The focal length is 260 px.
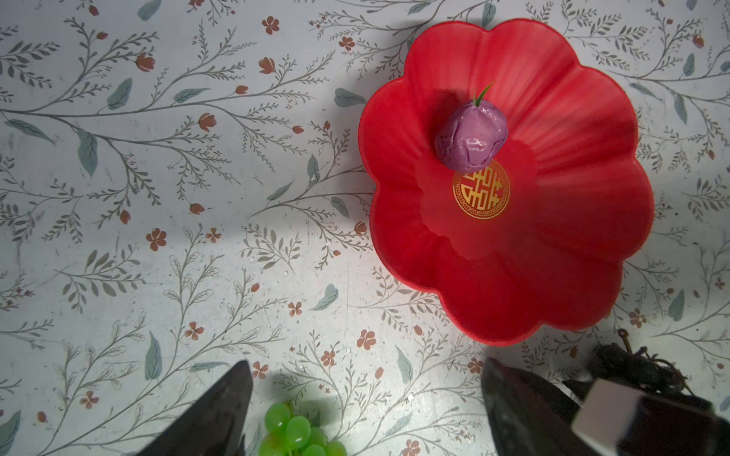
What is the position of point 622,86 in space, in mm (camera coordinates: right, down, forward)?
(291, -150, 289)

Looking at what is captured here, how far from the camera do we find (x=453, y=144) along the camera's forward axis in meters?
0.21

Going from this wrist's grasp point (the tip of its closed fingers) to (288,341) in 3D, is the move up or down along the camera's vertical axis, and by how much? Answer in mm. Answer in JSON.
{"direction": "down", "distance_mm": 41}

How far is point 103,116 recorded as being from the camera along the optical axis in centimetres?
22.2

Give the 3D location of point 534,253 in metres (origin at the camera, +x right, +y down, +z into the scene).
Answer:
(0.163, 0.023, 0.248)

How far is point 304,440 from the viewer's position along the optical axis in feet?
0.60

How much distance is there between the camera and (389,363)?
22.9cm

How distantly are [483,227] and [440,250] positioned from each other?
0.05m

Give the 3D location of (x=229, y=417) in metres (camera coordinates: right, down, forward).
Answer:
(-0.042, 0.055, 0.080)

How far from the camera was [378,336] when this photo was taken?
0.23m

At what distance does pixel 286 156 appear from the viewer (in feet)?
0.78

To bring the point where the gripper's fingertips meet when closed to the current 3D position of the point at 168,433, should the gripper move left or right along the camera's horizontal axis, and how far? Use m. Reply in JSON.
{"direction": "left", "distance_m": 0.048}

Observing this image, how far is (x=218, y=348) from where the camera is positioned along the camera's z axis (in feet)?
0.70

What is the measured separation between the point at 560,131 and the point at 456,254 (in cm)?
15.5

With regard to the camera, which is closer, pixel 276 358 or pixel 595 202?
pixel 276 358

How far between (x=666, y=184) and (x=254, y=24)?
461 mm

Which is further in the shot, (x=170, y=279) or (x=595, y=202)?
(x=595, y=202)

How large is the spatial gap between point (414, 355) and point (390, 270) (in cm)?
9.5

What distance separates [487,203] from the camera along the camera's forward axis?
0.830 feet

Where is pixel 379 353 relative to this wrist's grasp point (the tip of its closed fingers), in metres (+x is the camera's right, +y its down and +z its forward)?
(0.013, 0.054, 0.135)

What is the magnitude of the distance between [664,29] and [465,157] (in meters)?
0.33

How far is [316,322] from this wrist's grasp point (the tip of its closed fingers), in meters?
0.14

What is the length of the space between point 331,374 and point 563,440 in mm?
193

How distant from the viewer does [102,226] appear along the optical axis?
0.21 m

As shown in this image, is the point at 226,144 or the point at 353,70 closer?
the point at 226,144
